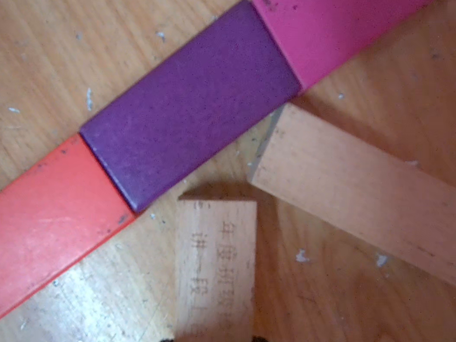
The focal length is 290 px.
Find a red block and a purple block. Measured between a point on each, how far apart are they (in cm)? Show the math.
Red block: at (61, 209), depth ≈ 8.7 cm
Purple block: at (214, 88), depth ≈ 8.3 cm
Difference across the image ≈ 5.6 cm
Depth difference = 8.7 − 8.3 = 0.4 cm
Distance = √(difference across the image² + depth difference²) = √(5.6² + 0.4²) = 5.6 cm
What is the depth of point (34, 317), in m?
0.106
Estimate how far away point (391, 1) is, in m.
0.081
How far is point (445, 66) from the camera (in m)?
0.095
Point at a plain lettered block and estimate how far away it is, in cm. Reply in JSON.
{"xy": [318, 168], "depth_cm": 8.5}
